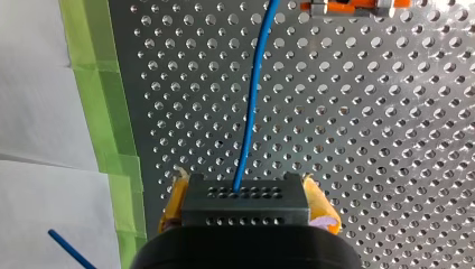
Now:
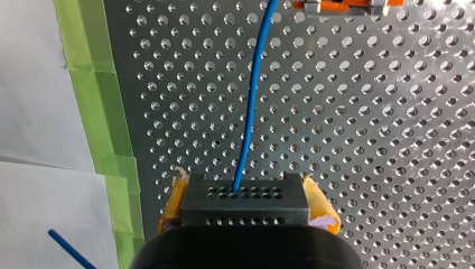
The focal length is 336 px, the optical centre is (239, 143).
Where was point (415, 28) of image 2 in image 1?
[418, 29]
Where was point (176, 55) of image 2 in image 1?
[180, 55]
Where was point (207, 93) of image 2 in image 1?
[211, 93]
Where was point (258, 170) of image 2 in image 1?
[261, 170]
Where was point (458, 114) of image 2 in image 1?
[461, 115]
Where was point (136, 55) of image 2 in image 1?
[140, 55]
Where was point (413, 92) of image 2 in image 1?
[417, 93]
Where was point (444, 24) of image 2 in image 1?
[447, 25]
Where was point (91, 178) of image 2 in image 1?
[94, 177]
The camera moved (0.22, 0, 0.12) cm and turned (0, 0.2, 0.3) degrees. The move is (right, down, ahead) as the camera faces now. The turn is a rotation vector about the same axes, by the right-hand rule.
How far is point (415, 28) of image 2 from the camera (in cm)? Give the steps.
Same point in image 1: (418, 29)
Lens distortion: small
Without the rotation = (418, 29) rotated by (0, -0.2, -0.3) degrees = (416, 28)
Shift in x = 416 - 415 = 1 px, too small to triangulate
Depth: about 27.0 cm
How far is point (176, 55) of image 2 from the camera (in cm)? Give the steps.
Same point in image 1: (180, 55)
Lens distortion: small
Without the rotation = (180, 55) rotated by (0, -0.2, -0.3) degrees = (178, 55)
Shift in x = 178 - 176 = 2 px, too small to triangulate
Depth: about 31.3 cm
